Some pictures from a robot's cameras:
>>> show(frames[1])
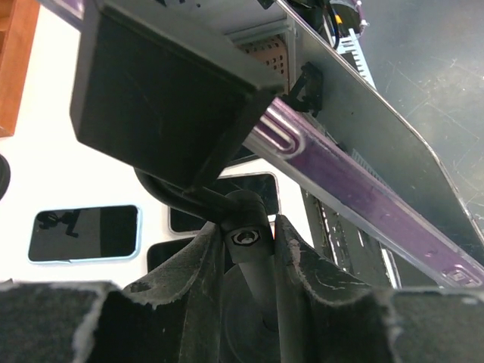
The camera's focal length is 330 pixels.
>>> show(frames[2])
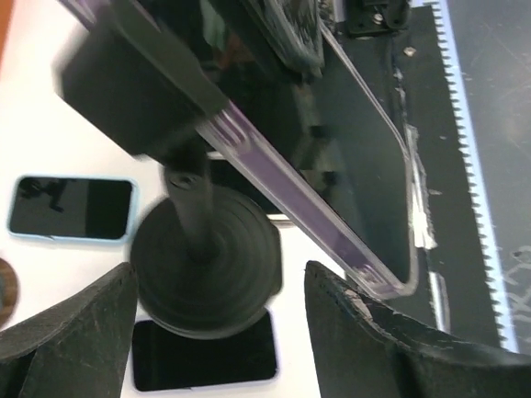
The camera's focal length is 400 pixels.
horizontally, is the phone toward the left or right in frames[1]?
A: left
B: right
A
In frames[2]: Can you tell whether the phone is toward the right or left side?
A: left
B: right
A
